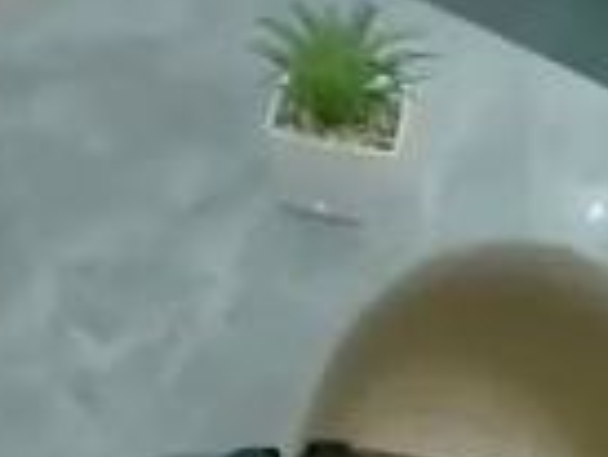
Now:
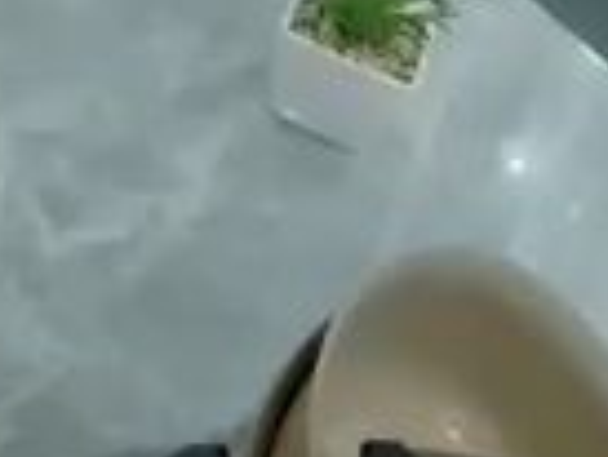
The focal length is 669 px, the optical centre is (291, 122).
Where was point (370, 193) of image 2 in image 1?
[382, 257]
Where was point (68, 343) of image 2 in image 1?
[123, 439]
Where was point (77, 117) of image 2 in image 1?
[107, 243]
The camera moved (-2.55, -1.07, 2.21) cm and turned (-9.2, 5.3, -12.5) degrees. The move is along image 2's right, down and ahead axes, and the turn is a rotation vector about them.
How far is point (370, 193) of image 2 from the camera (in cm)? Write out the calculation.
In image 1: (382, 257)
Lens distortion: small
With the camera's turn undone = (382, 257) rotated by (9.2, -5.3, 12.5) degrees = (300, 157)
Parallax in x = 300 − 370 = -70 px
Pixels from centre = 300 − 291 = 9 px
Depth = (focal length × move right − pixels from centre × move ahead) / parallax = (669 × (-2.55) − 9 × 2.21) / (-70) = (-1705.95 − 19.89) / (-70) = -1725.84 / (-70) = 24.7 cm
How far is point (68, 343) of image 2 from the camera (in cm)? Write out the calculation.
In image 1: (123, 439)
Lens distortion: too large to triangulate
Depth ≈ 18.3 cm
